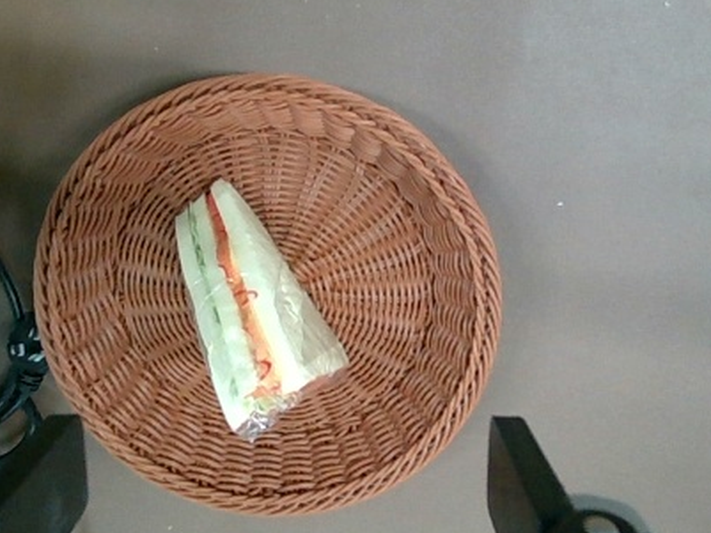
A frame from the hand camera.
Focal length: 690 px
Input: If I'm looking through this camera, how far away is the sandwich seen at (254, 314) (m)?
Output: Roughly 0.384 metres.
Input: What is the distance between the camera and the basket seen at (445, 232) (m)?
Output: 0.429 metres, roughly.
Input: Does the basket seen at (445, 232) measure wider than 0.14 metres across? (Y/N)
Output: Y.
Input: Length of the straight line joining the basket seen at (445, 232) and the sandwich seen at (254, 314) (m)?
Output: Straight line: 0.130 metres.
